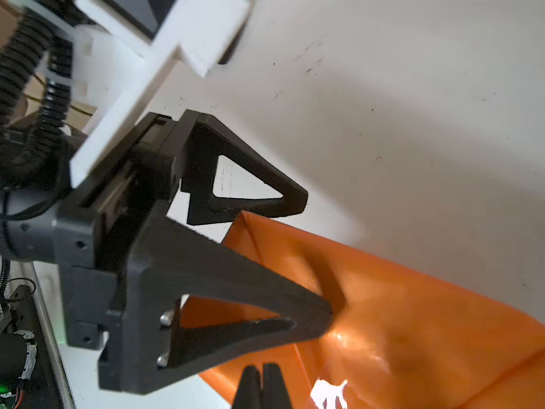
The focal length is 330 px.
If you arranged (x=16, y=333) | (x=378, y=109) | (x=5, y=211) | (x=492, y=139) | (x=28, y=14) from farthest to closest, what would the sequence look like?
(x=16, y=333) > (x=378, y=109) > (x=492, y=139) > (x=5, y=211) > (x=28, y=14)

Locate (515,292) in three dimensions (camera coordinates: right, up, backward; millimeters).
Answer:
(156, -53, -219)

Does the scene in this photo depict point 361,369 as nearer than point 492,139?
Yes

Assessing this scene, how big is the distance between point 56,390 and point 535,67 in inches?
21.92

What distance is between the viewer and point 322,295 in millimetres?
141

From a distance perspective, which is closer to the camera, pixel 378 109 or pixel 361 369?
pixel 361 369

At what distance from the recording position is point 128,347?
11.1 cm

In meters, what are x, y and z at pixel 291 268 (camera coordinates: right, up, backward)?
(0.008, -0.027, -0.149)

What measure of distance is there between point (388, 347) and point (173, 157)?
4.38 inches

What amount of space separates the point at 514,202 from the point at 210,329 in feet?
0.725

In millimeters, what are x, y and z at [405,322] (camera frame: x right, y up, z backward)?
(49, -40, -124)

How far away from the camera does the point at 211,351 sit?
129 mm

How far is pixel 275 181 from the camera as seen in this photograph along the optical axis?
0.200 metres

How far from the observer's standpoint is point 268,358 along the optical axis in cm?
14.2

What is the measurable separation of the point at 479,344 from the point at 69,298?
14.2 cm

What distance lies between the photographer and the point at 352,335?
13.1cm

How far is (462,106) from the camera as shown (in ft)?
0.883

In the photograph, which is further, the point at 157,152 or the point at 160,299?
the point at 157,152

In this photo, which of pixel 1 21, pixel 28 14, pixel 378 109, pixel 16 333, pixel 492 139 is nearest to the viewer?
pixel 28 14

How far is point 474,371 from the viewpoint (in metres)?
0.110

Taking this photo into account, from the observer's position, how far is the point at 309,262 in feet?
0.482

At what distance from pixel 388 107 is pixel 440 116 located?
0.043 metres

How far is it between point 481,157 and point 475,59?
0.276 feet
